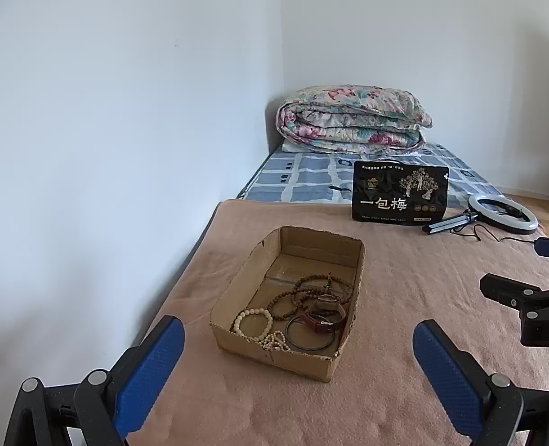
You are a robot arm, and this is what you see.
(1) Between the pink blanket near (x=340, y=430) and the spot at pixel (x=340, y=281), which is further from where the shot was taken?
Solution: The spot at pixel (x=340, y=281)
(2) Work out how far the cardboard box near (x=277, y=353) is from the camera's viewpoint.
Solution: 29.3 cm
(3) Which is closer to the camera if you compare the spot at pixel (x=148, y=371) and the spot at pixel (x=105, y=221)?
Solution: The spot at pixel (x=148, y=371)
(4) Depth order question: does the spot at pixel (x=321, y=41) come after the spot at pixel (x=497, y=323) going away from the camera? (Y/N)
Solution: Y
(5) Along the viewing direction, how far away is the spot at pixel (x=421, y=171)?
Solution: 57.0 cm
